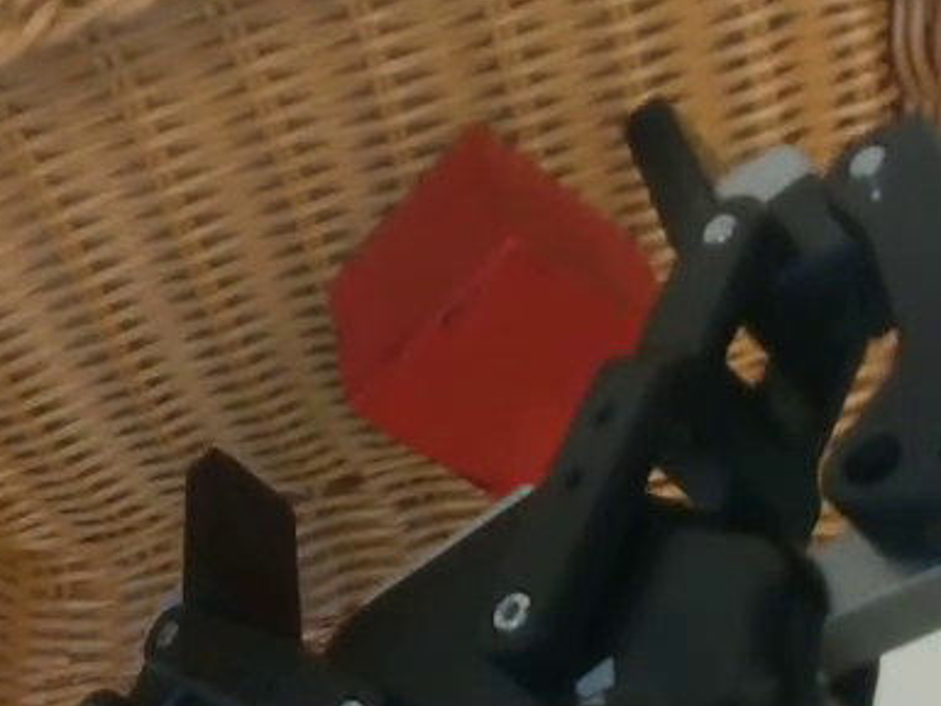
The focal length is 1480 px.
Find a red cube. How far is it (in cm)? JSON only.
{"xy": [482, 306], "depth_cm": 27.8}
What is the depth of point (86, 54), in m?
0.307
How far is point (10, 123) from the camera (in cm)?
31.5
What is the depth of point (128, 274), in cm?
33.9
